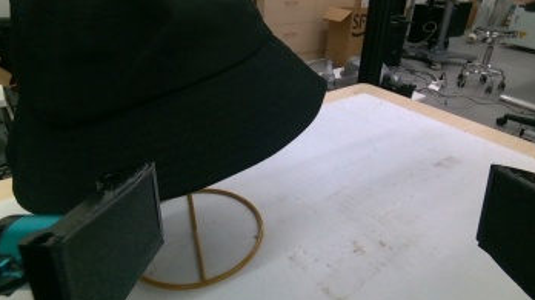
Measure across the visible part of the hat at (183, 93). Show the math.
Actual size ≈ 22.6 cm
Endpoints: (20, 93), (323, 93)
Apparent size = 323 - 20 = 303 px
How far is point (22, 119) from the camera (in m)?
0.248
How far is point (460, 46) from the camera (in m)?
3.882
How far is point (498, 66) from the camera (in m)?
3.483
